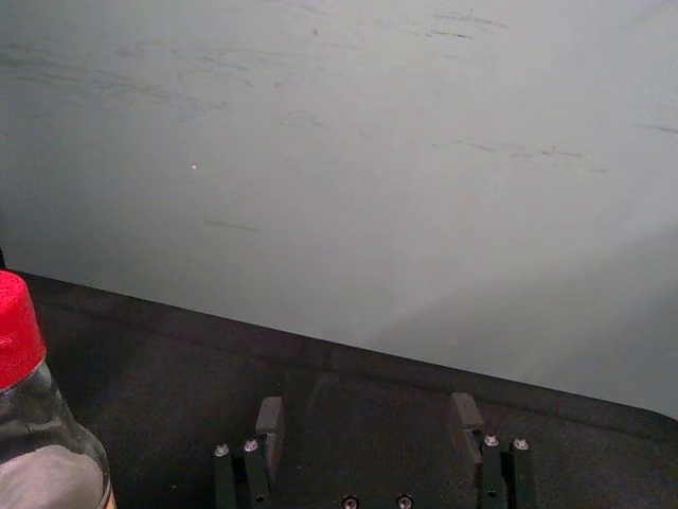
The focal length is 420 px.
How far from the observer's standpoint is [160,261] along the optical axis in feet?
2.425

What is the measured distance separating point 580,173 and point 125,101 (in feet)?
2.141

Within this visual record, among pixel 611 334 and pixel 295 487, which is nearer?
pixel 295 487

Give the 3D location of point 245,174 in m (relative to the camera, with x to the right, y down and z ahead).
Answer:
(-0.142, -0.124, 0.637)

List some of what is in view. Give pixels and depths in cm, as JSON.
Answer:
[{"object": "bottle", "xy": [48, 446], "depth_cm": 12.5}]

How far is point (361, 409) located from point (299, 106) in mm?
422

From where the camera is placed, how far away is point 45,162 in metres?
0.694

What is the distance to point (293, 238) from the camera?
66.9cm

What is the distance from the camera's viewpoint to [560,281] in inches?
24.16

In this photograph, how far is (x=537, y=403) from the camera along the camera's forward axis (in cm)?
33.2

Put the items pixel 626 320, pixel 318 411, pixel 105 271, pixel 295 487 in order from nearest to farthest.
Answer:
pixel 295 487
pixel 318 411
pixel 626 320
pixel 105 271

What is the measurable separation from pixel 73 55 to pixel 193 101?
19.1cm

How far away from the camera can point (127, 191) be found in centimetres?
68.9

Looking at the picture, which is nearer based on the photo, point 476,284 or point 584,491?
point 584,491

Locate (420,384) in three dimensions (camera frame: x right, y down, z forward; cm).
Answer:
(6.7, 10.5, 33.8)

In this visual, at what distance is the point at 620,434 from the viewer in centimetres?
31.6

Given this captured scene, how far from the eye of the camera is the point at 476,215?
595mm

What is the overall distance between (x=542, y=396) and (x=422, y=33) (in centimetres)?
42.7
